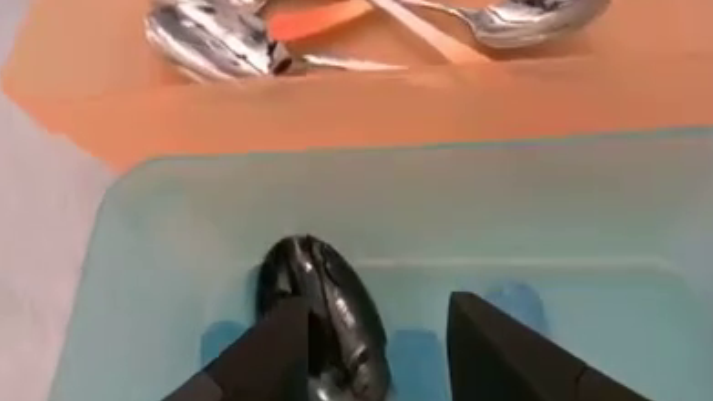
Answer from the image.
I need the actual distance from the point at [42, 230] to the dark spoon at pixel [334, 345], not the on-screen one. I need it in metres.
0.157 m
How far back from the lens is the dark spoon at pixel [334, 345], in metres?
0.185 m
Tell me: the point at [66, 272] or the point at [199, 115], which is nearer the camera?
The point at [199, 115]
